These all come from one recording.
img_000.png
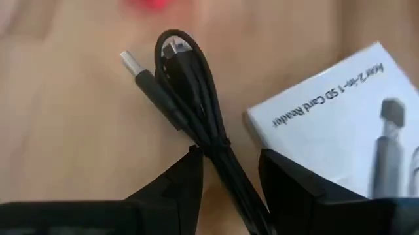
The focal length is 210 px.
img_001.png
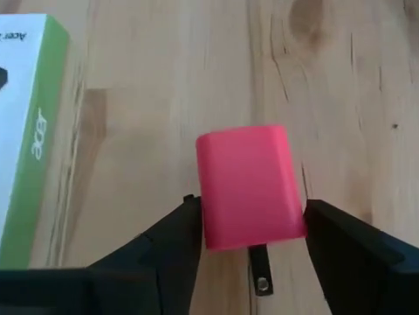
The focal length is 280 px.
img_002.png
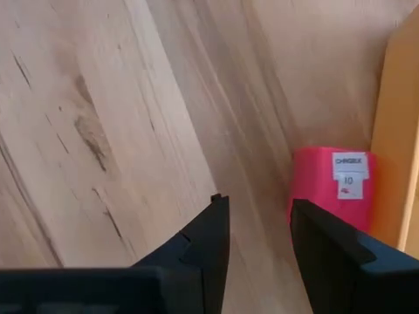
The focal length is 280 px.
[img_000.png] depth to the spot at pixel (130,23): 13.2 centimeters
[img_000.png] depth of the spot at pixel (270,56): 12.5 centimeters
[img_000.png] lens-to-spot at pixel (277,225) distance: 8.3 centimeters
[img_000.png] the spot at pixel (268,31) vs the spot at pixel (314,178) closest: the spot at pixel (314,178)
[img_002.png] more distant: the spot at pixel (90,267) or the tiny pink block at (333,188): the spot at pixel (90,267)
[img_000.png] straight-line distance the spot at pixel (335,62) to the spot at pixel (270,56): 3.7 centimeters
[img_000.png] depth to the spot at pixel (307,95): 10.5 centimeters
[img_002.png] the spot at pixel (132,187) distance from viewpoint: 14.9 centimeters
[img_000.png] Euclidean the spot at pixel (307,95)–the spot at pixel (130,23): 11.3 centimeters
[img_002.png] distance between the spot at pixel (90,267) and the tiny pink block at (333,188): 12.7 centimeters
